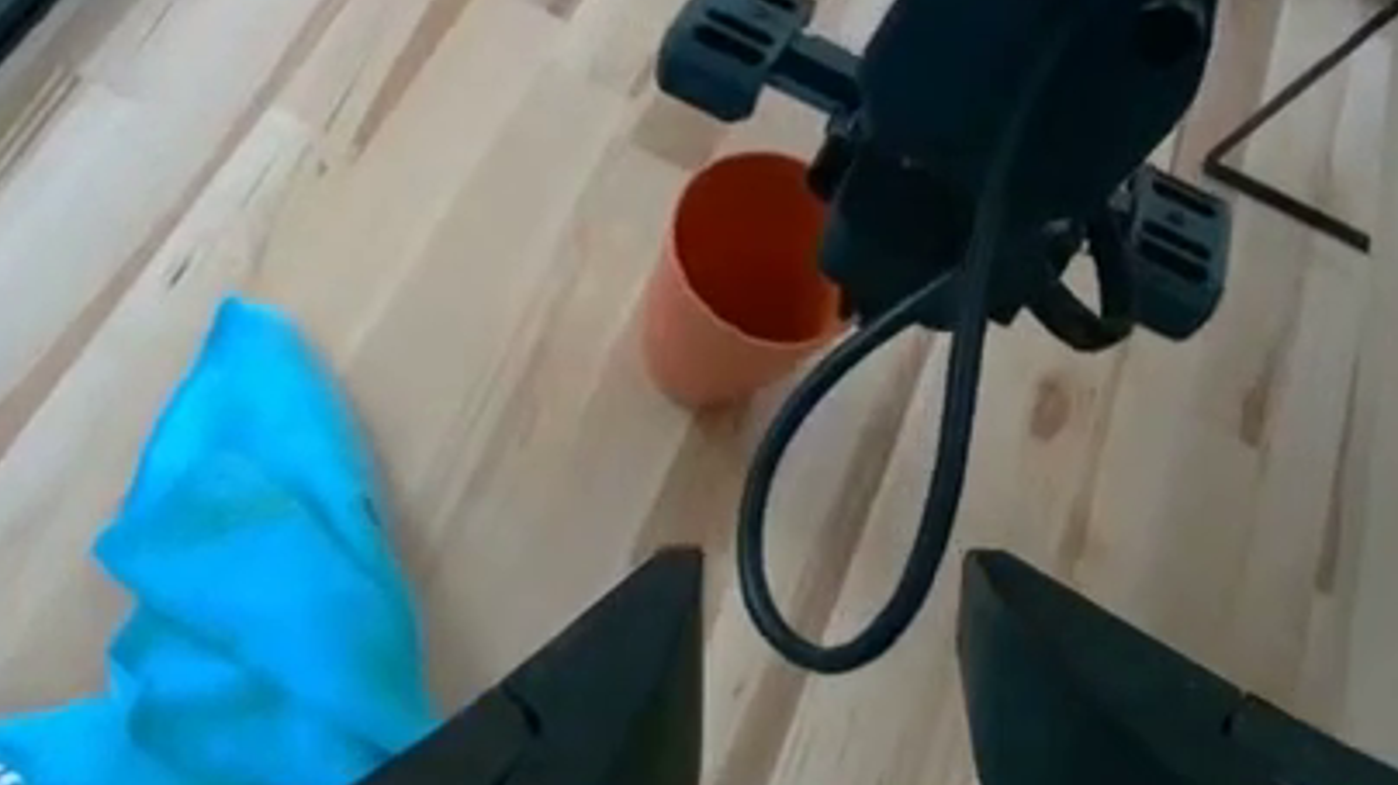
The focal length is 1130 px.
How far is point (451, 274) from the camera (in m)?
0.480
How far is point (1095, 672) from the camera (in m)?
0.078
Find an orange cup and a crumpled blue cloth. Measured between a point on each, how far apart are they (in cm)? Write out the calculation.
Orange cup: at (742, 288), depth ≈ 47.5 cm
Crumpled blue cloth: at (226, 593), depth ≈ 37.0 cm
Difference in the image plane ≈ 20.4 cm
Depth difference = 47.5 - 37.0 = 10.5 cm
Straight-line distance = √(difference in the image plane² + depth difference²) = √(20.4² + 10.5²) = 22.9 cm
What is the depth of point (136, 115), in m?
0.465
